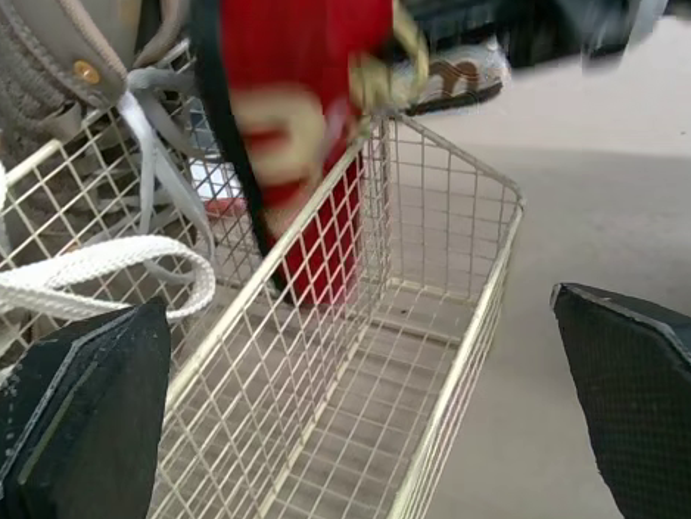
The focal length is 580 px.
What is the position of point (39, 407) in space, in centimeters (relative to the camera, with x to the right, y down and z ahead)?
(-3.3, 1.6, 6.1)

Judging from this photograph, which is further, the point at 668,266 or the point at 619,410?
the point at 668,266

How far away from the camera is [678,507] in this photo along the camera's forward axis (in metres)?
0.07

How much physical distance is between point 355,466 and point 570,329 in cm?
21.2

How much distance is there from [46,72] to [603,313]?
16.8 cm

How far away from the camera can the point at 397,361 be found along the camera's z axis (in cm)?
33.5

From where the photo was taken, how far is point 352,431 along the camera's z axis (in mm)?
305

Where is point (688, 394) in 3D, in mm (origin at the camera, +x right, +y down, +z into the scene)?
(40, 16, 69)

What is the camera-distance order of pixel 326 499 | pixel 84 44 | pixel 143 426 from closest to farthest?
1. pixel 143 426
2. pixel 84 44
3. pixel 326 499

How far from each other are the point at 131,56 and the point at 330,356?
20.5 cm

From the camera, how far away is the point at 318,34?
18.0cm

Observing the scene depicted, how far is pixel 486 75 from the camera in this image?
537 mm

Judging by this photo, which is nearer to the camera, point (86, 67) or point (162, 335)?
point (162, 335)

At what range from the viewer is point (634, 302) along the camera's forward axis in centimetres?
8.7

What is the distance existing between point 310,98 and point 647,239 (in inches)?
11.04

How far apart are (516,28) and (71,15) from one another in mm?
143

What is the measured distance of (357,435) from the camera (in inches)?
11.90

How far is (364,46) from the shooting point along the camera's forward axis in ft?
0.62

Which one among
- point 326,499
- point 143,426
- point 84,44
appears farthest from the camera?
point 326,499

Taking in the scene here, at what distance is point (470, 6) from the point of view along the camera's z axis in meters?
0.20

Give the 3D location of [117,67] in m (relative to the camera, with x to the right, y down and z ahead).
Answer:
(-0.068, -0.057, 0.169)

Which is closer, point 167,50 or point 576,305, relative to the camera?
point 576,305
